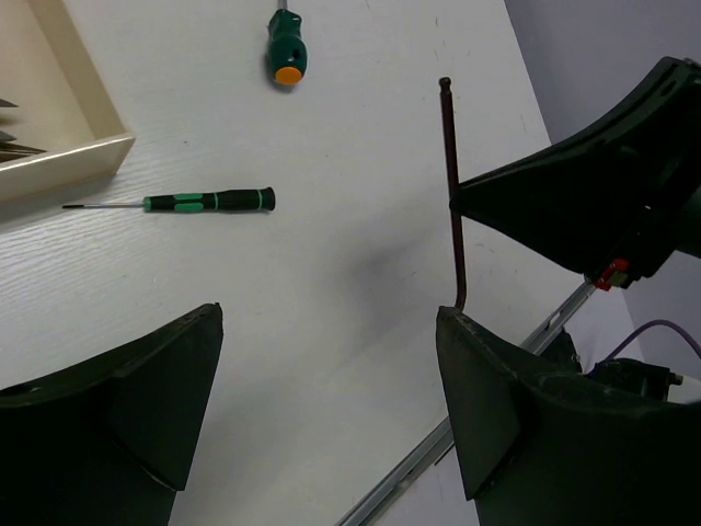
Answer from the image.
If you spun the picture half a turn, which of the stubby green screwdriver at [287, 49] or the thin green-handled screwdriver at [207, 201] would sit lower in the frame? The stubby green screwdriver.
If the robot collected items in top-down order as shown in the photo, which of the thin green-handled screwdriver at [207, 201] or the stubby green screwdriver at [287, 49] would be collected earlier? The stubby green screwdriver.
